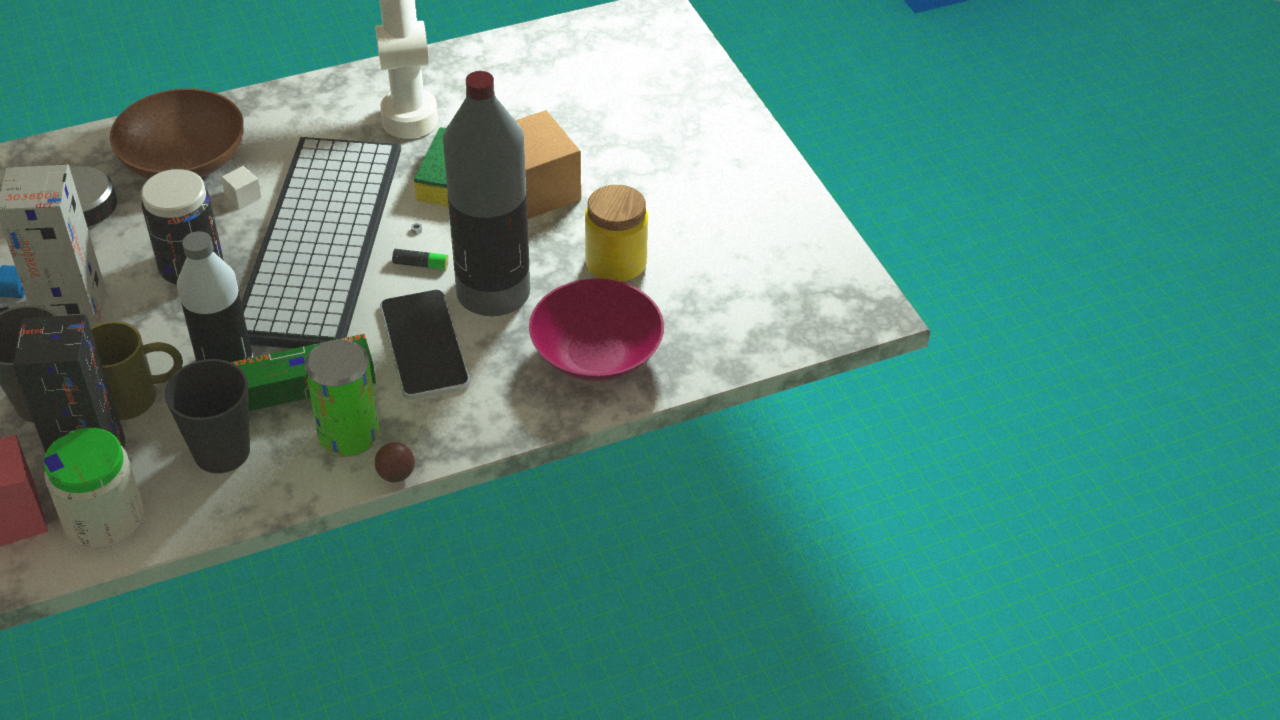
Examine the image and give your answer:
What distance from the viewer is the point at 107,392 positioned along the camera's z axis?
5.846ft

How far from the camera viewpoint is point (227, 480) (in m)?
1.818

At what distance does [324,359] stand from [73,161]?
23.95 inches

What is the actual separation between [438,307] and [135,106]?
1.707 feet

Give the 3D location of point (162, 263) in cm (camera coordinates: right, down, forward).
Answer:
(-55.8, -11.3, 199.3)

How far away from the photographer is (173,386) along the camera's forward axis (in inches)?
70.18

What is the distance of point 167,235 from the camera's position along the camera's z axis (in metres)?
1.952

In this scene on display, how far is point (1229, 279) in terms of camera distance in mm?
3298

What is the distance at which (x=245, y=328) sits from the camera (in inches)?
74.30

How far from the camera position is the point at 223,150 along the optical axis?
217.3 centimetres

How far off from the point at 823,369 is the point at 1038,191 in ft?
5.439

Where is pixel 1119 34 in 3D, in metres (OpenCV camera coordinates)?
(1.078, -0.731, 3.833)

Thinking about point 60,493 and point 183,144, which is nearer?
point 60,493

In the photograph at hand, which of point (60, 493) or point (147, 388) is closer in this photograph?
point (60, 493)

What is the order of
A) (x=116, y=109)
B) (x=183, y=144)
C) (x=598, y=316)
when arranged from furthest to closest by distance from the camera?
(x=116, y=109)
(x=183, y=144)
(x=598, y=316)

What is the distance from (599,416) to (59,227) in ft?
2.033

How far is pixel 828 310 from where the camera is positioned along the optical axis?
2.008 meters
